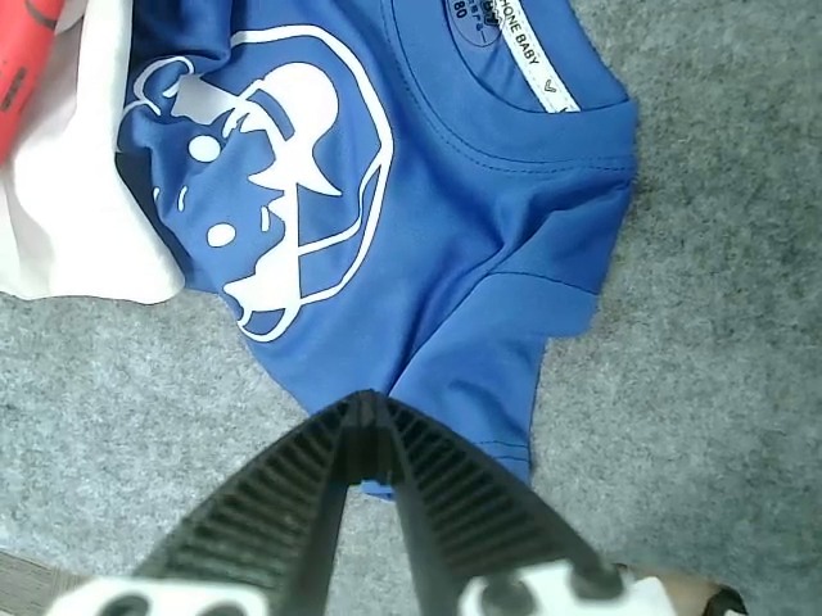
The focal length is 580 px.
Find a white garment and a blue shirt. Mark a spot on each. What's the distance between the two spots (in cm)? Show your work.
White garment: pixel (75, 234), depth ≈ 23.3 cm
Blue shirt: pixel (352, 167), depth ≈ 22.4 cm
Gap in the image plane ≈ 11.5 cm
Depth gap = 23.3 - 22.4 = 0.9 cm
Straight-line distance = √(gap in the image plane² + depth gap²) = √(11.5² + 0.9²) = 11.5 cm
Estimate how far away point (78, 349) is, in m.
0.272
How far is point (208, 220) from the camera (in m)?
0.224
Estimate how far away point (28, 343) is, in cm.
27.5
